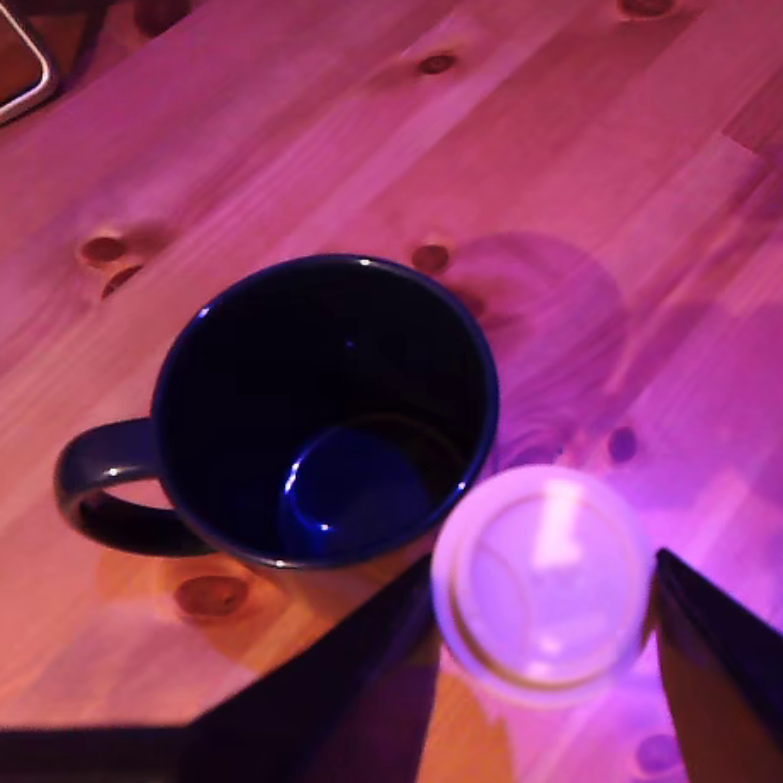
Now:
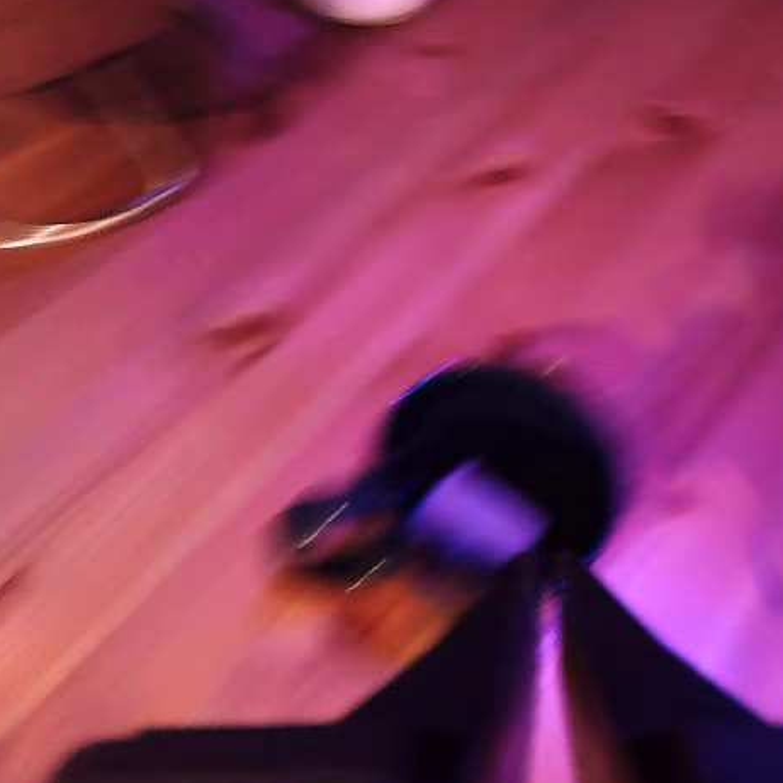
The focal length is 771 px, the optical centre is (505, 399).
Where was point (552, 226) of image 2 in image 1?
[492, 121]
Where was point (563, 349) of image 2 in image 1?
[496, 265]
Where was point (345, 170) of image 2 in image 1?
[251, 57]
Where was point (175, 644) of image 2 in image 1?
[9, 607]
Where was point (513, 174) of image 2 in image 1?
[450, 60]
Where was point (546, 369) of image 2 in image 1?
[468, 286]
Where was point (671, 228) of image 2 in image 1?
[635, 122]
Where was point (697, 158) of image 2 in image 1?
[672, 40]
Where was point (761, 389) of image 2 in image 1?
[731, 314]
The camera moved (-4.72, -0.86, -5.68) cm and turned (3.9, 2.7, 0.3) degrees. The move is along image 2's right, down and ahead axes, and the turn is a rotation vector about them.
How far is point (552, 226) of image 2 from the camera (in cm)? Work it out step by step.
In image 1: (492, 121)
Lens distortion: small
Corrected for the turn = (492, 121) rotated by (-3.9, -2.7, -0.3) degrees = (455, 179)
Parallax in x = 455 - 552 = -97 px
Pixels from centre = 455 - 505 = -50 px
Depth = (focal length · move right - pixels from centre · move ahead) / parallax = (771 · (-4.72) - (-50) · (-5.68)) / (-97) = (-3639.12 - 284) / (-97) = -3923.12 / (-97) = 40.4 cm
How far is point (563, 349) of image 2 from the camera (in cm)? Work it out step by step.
In image 1: (496, 265)
Lens distortion: small
Corrected for the turn = (496, 265) rotated by (-3.9, -2.7, -0.3) degrees = (459, 318)
Parallax in x = 459 - 563 = -104 px
Pixels from centre = 459 - 505 = -46 px
Depth = (focal length · move right - pixels from centre · move ahead) / parallax = (771 · (-4.72) - (-46) · (-5.68)) / (-104) = (-3639.12 - 261.28) / (-104) = -3900.4 / (-104) = 37.5 cm
